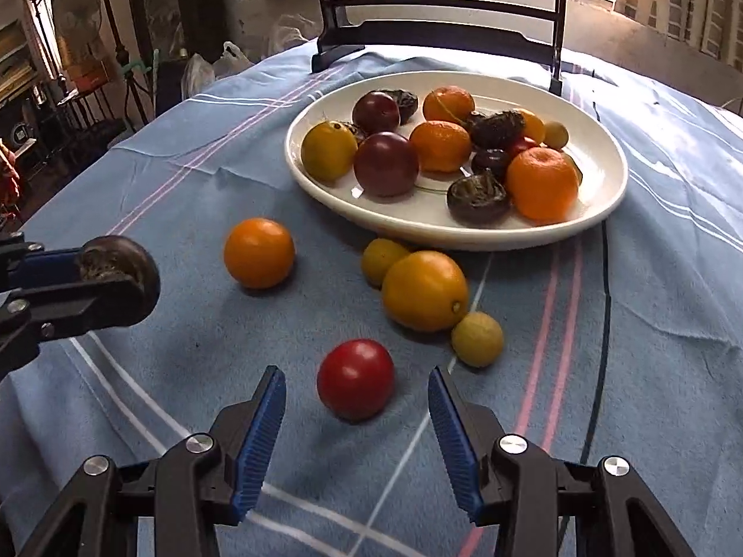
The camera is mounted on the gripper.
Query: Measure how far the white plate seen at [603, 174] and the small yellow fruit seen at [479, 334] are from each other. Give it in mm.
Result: 169 mm
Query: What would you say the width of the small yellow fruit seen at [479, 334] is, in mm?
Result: 22 mm
